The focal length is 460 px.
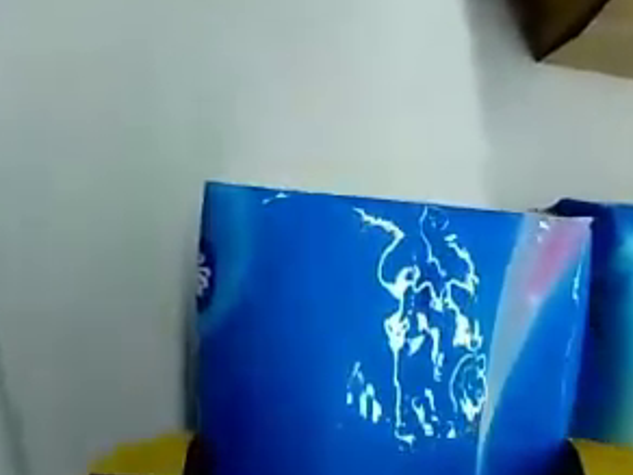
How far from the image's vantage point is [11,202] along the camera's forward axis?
0.152m

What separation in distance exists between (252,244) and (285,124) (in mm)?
81

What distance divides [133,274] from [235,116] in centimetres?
6.6

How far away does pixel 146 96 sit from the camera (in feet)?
0.520

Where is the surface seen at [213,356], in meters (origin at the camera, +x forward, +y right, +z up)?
(0.091, -0.022, -0.025)

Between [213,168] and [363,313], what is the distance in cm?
9.3

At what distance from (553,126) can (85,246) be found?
18.6 centimetres

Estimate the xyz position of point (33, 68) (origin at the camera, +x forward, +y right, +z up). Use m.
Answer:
(0.159, -0.123, 0.071)

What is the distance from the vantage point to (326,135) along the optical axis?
15.9 centimetres

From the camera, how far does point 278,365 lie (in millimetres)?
84

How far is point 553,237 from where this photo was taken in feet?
0.288

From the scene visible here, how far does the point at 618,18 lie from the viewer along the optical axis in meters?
0.121

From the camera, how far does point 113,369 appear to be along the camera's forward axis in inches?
5.74

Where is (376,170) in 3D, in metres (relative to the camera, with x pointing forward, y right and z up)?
(0.158, 0.021, 0.024)

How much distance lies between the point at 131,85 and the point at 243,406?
130mm

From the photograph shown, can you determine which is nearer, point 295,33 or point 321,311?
point 321,311

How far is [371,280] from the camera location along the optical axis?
0.084 m

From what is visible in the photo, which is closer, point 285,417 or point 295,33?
point 285,417

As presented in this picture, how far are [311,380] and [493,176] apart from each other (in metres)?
0.112

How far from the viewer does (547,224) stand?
8.8 cm

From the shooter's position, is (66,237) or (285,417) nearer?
(285,417)
